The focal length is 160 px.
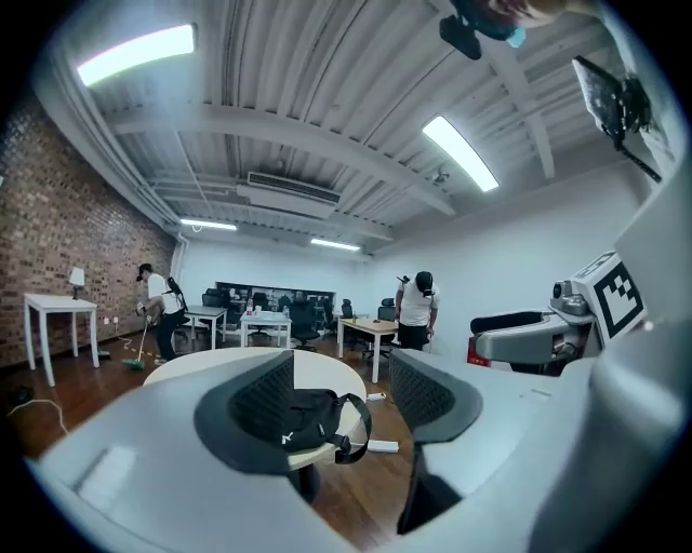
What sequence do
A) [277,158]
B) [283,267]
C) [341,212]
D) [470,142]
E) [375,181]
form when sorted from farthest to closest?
[283,267]
[341,212]
[375,181]
[277,158]
[470,142]

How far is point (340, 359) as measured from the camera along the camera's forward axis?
9.309 feet

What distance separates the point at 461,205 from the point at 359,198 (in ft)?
6.150

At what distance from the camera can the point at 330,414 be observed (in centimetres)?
40.0

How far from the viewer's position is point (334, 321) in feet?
14.106

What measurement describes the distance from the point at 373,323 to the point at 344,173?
2471 millimetres

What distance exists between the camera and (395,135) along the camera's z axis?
1523mm

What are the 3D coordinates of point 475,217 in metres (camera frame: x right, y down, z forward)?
(2.225, -0.926, 2.289)

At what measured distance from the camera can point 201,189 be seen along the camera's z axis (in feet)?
6.179

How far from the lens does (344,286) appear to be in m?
5.387

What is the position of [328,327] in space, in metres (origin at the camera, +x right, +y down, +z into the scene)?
(-0.466, 1.529, 4.255)

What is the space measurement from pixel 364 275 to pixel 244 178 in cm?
411.3

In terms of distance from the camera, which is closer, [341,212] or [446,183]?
[446,183]

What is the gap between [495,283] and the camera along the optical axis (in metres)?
1.963

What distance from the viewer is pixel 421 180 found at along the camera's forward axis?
2.121m

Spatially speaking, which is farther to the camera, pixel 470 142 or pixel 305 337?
pixel 305 337

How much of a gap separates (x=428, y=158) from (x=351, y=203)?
1.651 m

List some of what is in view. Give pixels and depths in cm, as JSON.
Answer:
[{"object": "bag", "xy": [308, 416], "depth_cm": 36.1}]
